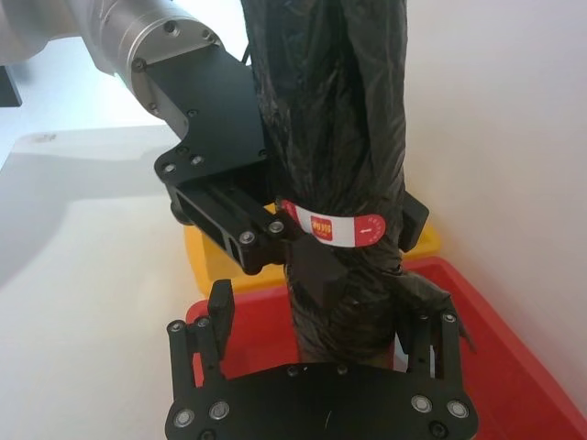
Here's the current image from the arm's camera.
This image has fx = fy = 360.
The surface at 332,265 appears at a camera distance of 116 millimeters.
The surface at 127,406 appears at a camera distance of 282 millimeters.
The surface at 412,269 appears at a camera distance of 318 millimeters.
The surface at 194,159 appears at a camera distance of 129 millimeters.
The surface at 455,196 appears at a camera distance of 350 millimeters.
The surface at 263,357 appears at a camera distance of 312 millimeters.
